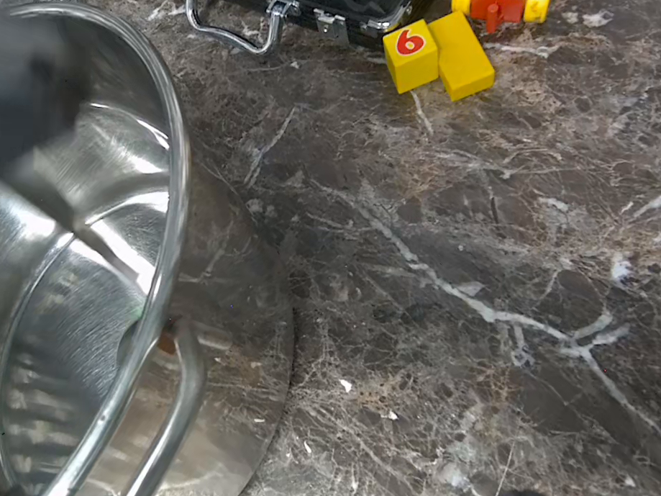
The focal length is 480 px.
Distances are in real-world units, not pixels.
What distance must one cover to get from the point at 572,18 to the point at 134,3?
0.392 metres

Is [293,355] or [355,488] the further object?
[293,355]

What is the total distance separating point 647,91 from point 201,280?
300mm

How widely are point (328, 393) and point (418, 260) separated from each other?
0.310 ft

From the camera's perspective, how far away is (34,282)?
12.76 inches

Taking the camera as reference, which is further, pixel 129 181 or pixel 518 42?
pixel 518 42

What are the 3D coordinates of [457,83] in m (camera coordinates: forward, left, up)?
(0.337, -0.082, 0.102)

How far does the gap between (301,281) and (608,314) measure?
170 millimetres

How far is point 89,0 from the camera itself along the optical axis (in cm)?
48.7

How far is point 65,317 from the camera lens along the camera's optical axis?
0.321m

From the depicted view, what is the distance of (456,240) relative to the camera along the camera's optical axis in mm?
313

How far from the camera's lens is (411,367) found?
291 millimetres

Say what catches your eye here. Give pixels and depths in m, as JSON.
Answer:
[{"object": "yellow block", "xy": [409, 51], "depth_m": 0.338}]

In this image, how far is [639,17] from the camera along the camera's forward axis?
13.54 inches

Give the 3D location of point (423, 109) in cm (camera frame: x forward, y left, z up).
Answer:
(35.1, -6.2, 9.1)

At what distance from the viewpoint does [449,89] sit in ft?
1.113

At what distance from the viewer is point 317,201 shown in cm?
34.2

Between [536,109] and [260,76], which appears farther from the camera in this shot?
[260,76]
